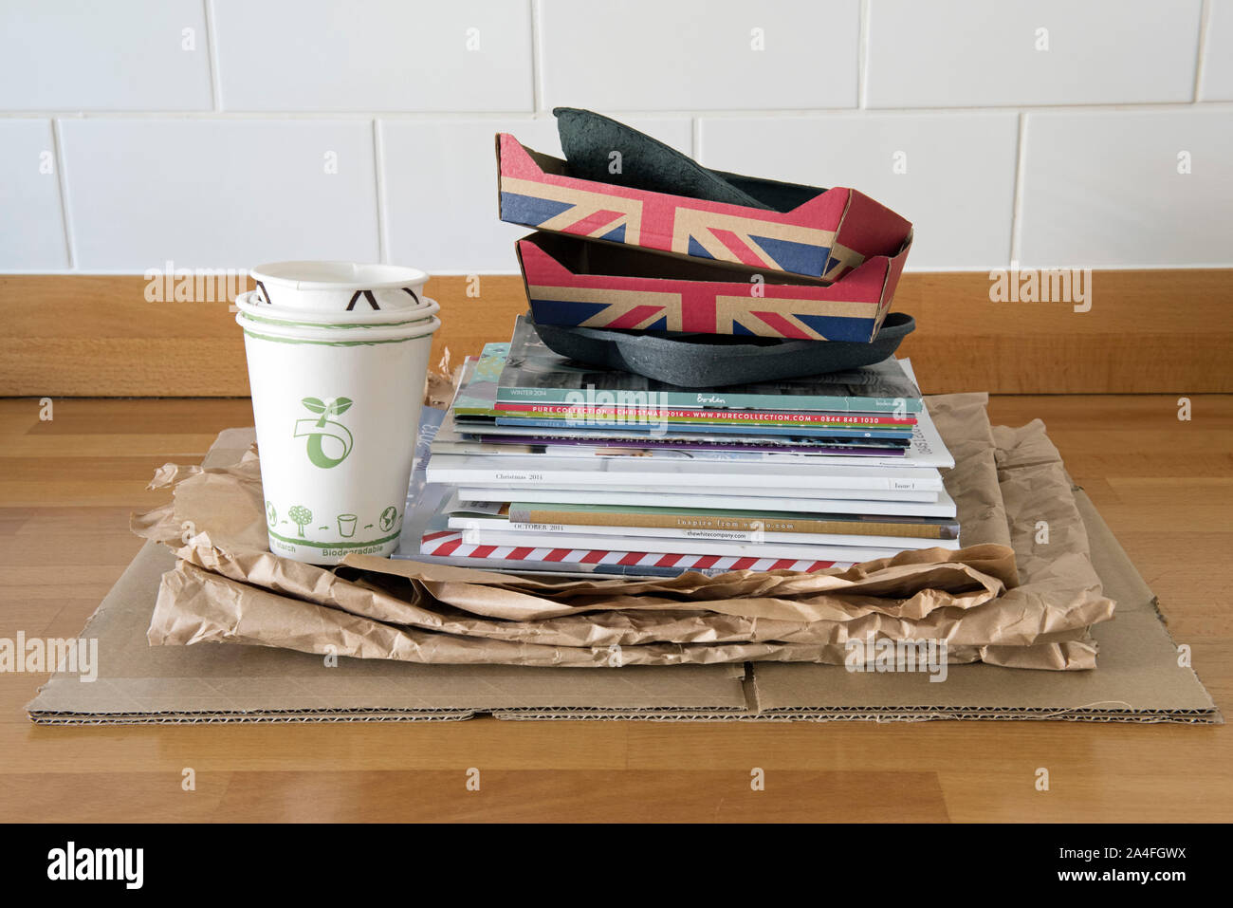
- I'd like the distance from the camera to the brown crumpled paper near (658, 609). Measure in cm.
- 78.9 centimeters
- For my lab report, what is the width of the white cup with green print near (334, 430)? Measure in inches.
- 2.9 inches
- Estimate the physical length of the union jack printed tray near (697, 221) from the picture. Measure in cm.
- 18.8 centimeters
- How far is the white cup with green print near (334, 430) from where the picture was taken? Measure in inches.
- 30.9 inches
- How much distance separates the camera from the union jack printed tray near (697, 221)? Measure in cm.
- 80.1 centimeters
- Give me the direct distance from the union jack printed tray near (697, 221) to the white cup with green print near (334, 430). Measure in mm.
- 193 millimeters
